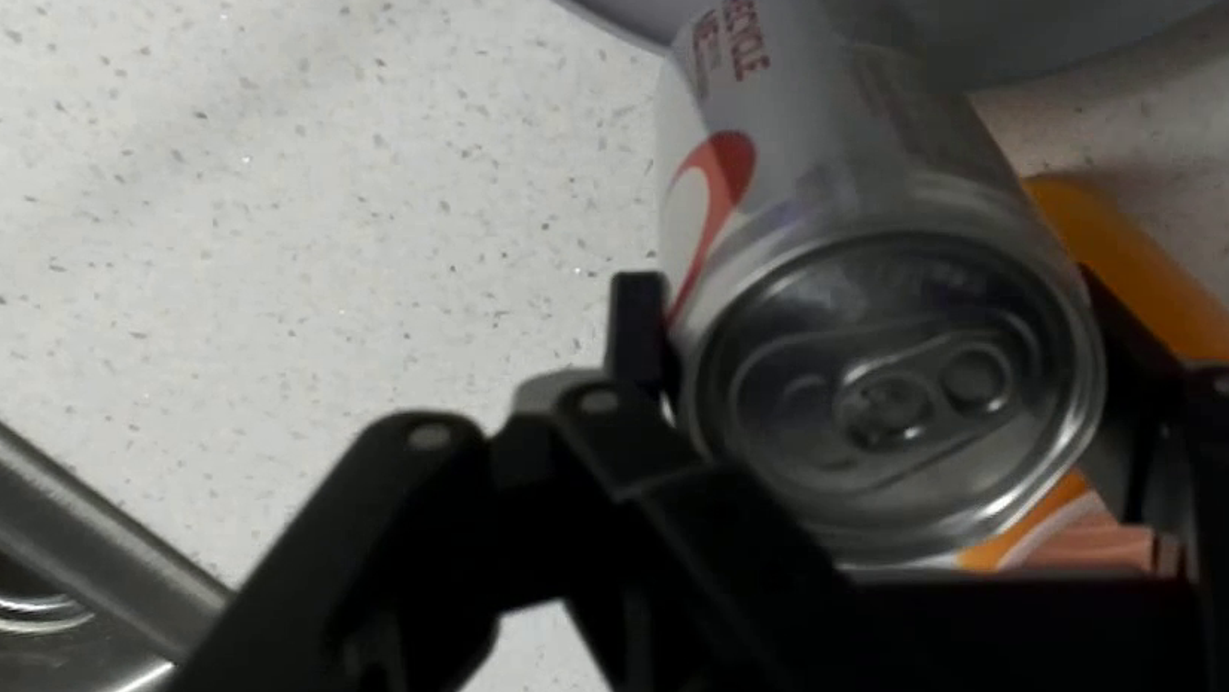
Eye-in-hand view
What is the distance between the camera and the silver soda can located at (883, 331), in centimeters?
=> Around 13.9 cm.
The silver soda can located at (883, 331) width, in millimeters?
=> roughly 53 mm
